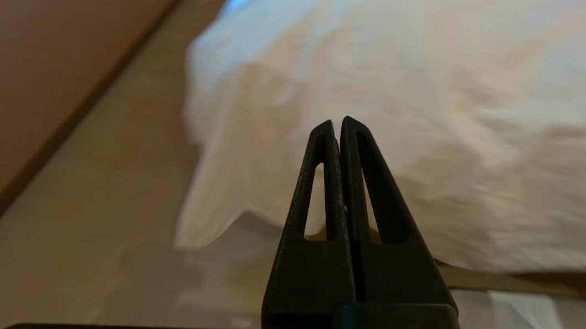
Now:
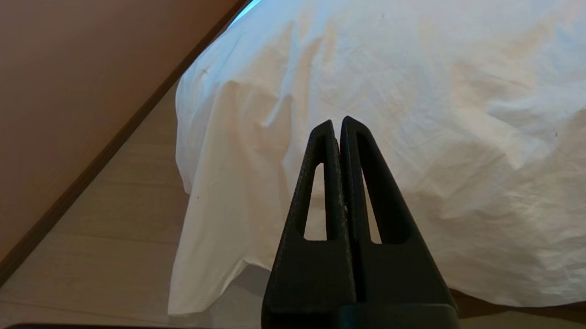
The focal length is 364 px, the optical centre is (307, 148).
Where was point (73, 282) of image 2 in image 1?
[80, 204]
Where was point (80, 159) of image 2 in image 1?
[81, 87]
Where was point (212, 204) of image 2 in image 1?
[222, 164]
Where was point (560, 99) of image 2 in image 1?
[537, 114]
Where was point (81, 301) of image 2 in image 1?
[89, 222]
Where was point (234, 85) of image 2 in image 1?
[253, 67]
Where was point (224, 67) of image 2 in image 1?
[244, 46]
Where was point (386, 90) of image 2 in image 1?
[389, 88]
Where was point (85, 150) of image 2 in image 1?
[86, 78]
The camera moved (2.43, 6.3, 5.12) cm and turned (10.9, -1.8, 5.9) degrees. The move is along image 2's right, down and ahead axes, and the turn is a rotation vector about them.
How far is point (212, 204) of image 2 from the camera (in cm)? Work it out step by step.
Match in image 1: (222, 164)
Lens distortion: small
With the camera's turn undone = (222, 164) rotated by (-10.9, 1.8, -5.9) degrees = (237, 243)
Shift in y = 243 - 204 = 39 px
Pixels from centre = 243 - 148 = 95 px
Depth = (focal length * move down - pixels from centre * move ahead) / shift = (364 * 6.3 - 95 * 5.12) / 39 = (2293.2 - 486.4) / 39 = 1806.8 / 39 = 46.3 cm
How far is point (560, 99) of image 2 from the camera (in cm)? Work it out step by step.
Match in image 1: (537, 114)
Lens distortion: small
With the camera's turn undone = (537, 114) rotated by (-10.9, 1.8, -5.9) degrees = (551, 159)
Shift in y = 159 - 99 = 60 px
Pixels from centre = 159 - 148 = 11 px
Depth = (focal length * move down - pixels from centre * move ahead) / shift = (364 * 6.3 - 11 * 5.12) / 60 = (2293.2 - 56.32) / 60 = 2236.88 / 60 = 37.3 cm
